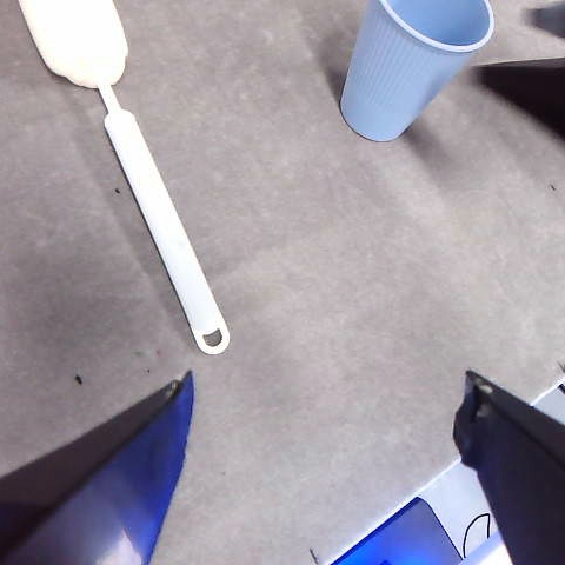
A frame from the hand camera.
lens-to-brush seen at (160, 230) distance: 325 mm
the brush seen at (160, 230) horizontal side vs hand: Left
